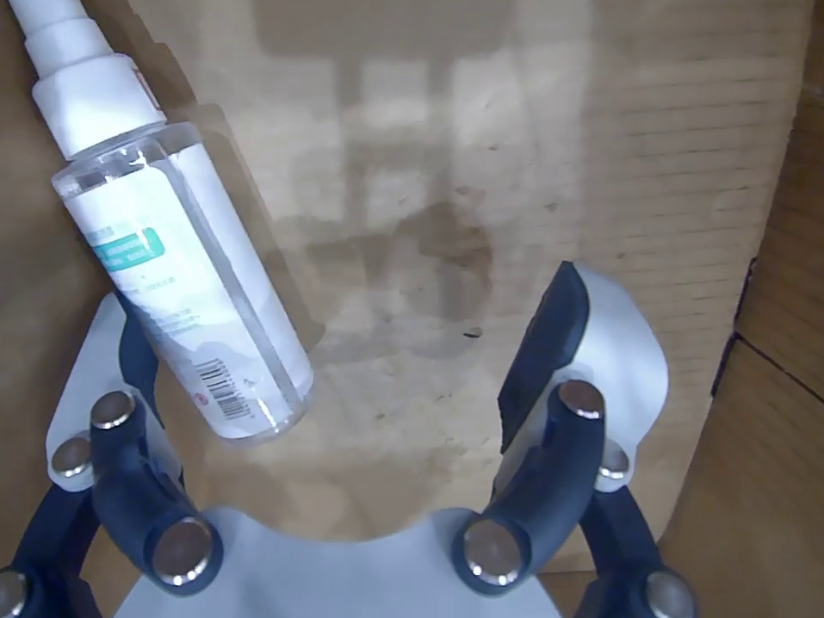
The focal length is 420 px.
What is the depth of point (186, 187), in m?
0.111
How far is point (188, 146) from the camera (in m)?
0.113
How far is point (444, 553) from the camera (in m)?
0.058
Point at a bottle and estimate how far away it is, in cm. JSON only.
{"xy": [142, 191], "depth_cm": 10.6}
